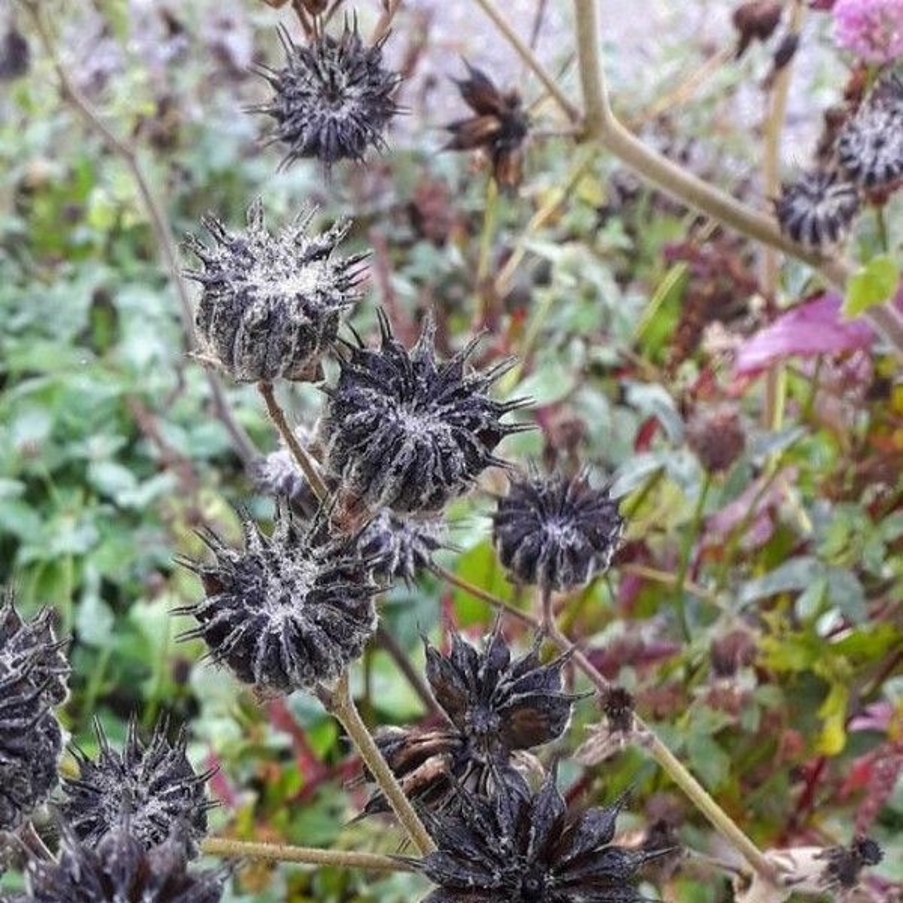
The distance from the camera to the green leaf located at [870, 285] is 12 inches.
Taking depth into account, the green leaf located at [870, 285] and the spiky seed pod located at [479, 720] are 4 inches apart.
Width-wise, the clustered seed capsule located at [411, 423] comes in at 1 inch.
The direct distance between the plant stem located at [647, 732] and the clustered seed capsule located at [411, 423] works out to 2 inches.
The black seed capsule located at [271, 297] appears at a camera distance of 9 inches.
